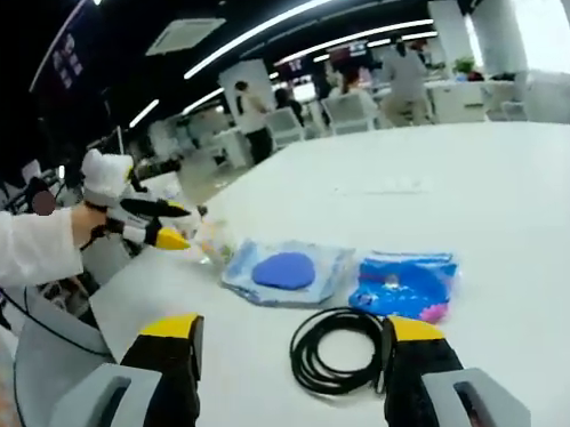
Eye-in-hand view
How far off is the surface at (x=374, y=133) from whoever took this picture?
=> Its depth is about 97 cm.
Which would the camera see as farther away: the surface at (x=278, y=66) or the surface at (x=181, y=260)?
=> It's the surface at (x=278, y=66).
Given 260 cm, is the surface at (x=159, y=137) nearer the camera than that? True or false?
=> False
Which is nearer to us in this shot, the surface at (x=167, y=163) or the surface at (x=440, y=90)?
=> I'd say the surface at (x=440, y=90).
Is the surface at (x=206, y=130) in excess of 300 cm from the lens? True or false?
=> True
dist the surface at (x=159, y=137) to the surface at (x=440, y=90)?
=> Around 531 cm, point to point.
Report the point-to-point distance between the surface at (x=206, y=130) and the surface at (x=167, y=163).
=> Around 115 cm.
